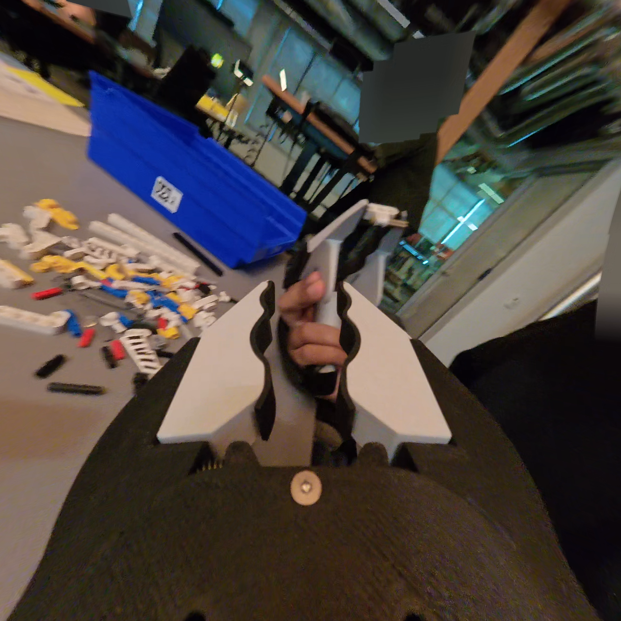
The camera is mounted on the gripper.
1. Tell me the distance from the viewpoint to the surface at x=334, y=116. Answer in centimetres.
About 134.4 cm
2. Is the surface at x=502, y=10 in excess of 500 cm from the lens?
No
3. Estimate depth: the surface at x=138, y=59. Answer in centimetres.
About 257.2 cm
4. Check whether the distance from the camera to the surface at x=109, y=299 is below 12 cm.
No
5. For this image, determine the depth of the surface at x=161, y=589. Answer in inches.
About 1.5 in
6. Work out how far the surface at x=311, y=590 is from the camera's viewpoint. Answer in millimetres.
About 39 mm
